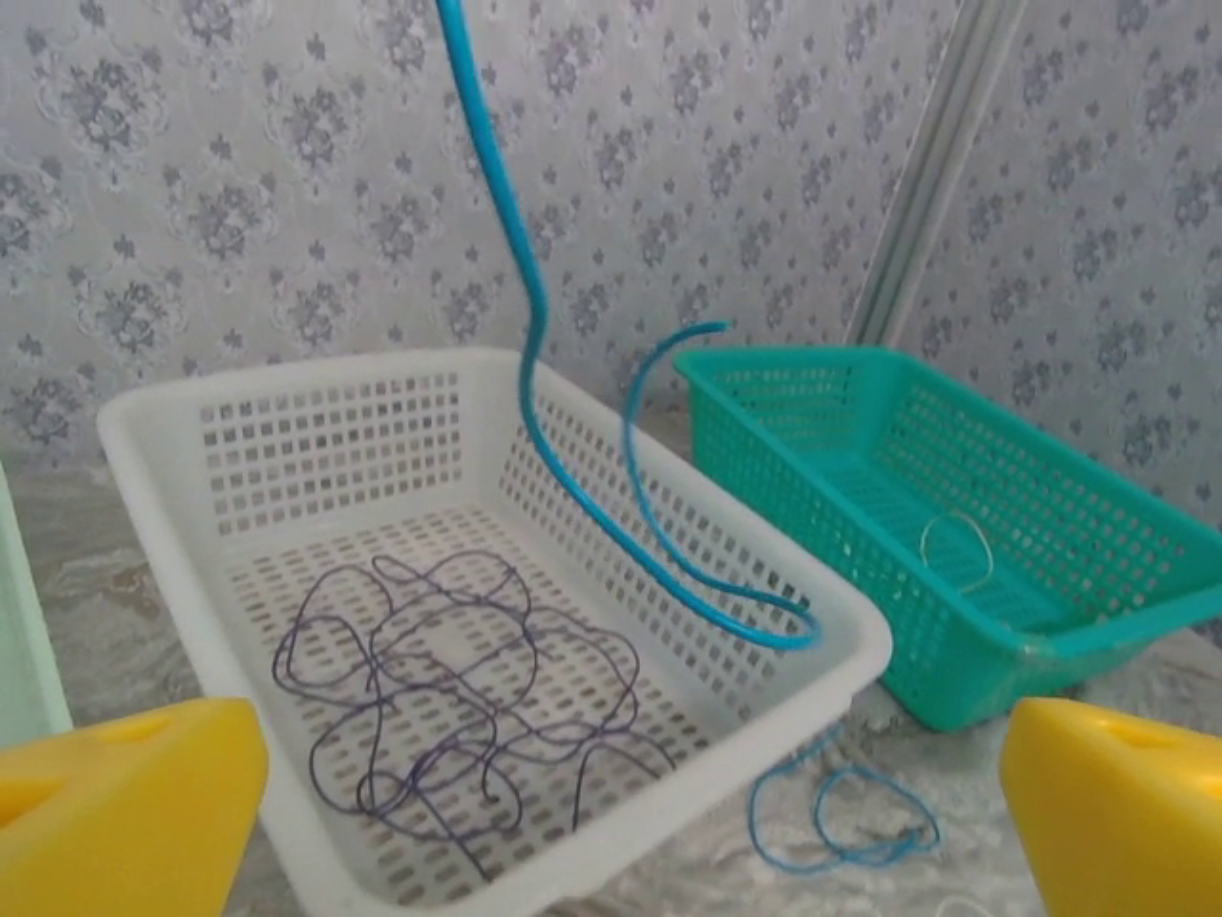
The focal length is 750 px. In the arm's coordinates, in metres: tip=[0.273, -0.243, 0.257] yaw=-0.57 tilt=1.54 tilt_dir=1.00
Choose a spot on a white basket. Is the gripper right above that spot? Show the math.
White basket: at (172, 411)
Going straight down, the gripper lands: below the picture
Offset right in the picture: about -0.227 m
Offset up in the picture: about 0.301 m
Picture right, in the arm's axes = (cos(yaw), sin(yaw)) = (cos(-0.57), sin(-0.57)) = (0.842, -0.540)
Picture up, in the arm's axes = (-sin(yaw), cos(yaw)) = (0.540, 0.842)
Move = offset right * picture right + offset up * picture up = -0.227 * (0.842, -0.540) + 0.301 * (0.540, 0.842) = (-0.029, 0.376) m
Target = tip + move = (0.273, -0.243) + (-0.029, 0.376) = (0.244, 0.133) m
Length of the move = sqrt((-0.029)^2 + 0.376^2) = 0.377 m
Lined up (within 0.02 m)? 0.377 >= 0.02, so no
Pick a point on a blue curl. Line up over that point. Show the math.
Blue curl: at (841, 810)
Going straight down, the gripper lands: below the picture
Offset right in the picture: about 0.156 m
Offset up in the picture: about 0.189 m
Picture right, in the arm's axes = (cos(yaw), sin(yaw)) = (cos(-0.57), sin(-0.57)) = (0.842, -0.540)
Picture up, in the arm's axes = (-sin(yaw), cos(yaw)) = (0.540, 0.842)
Move = offset right * picture right + offset up * picture up = 0.156 * (0.842, -0.540) + 0.189 * (0.540, 0.842) = (0.233, 0.075) m
Target = tip + move = (0.273, -0.243) + (0.233, 0.075) = (0.506, -0.168) m
Length of the move = sqrt(0.233^2 + 0.075^2) = 0.245 m
Already lined up (within 0.02 m)? 0.245 >= 0.02, so no
